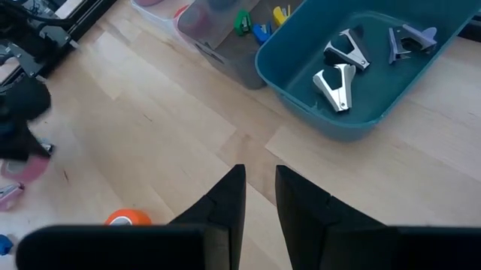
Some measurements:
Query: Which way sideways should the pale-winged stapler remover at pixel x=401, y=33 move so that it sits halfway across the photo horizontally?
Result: left
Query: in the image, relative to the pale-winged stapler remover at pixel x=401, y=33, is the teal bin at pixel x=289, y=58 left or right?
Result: left
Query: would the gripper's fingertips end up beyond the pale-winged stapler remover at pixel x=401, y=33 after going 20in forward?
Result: yes
